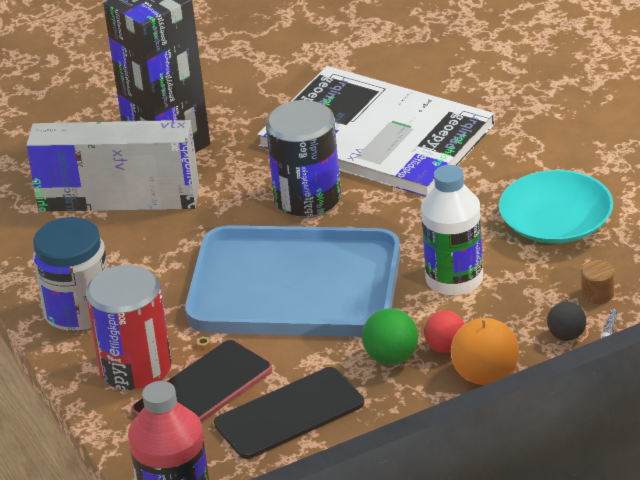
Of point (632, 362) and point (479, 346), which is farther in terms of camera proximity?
point (479, 346)

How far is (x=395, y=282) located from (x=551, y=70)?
422 millimetres

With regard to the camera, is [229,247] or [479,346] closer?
[479,346]

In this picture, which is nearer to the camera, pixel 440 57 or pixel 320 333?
pixel 320 333

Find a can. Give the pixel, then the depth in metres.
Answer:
(128,327), 2.467 metres

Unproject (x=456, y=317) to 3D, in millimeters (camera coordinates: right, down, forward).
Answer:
(137, 78, 2514)

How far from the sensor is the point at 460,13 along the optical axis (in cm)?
302.0

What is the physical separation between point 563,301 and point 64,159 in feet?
1.862

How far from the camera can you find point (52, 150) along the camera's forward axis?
2.717 metres

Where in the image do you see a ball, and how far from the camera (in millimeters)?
[390,336], 2486 millimeters

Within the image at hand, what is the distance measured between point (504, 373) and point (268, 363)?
9.54 inches

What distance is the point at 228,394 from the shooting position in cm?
249.5

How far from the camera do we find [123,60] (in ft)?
9.060

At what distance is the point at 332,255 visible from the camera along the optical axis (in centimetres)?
266.6

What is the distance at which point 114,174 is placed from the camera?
2.731 metres

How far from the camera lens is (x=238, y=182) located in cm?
278.6

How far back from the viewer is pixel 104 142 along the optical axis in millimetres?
2708

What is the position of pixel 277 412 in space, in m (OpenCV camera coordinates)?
(-0.042, 0.170, 2.468)

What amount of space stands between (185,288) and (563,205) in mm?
418
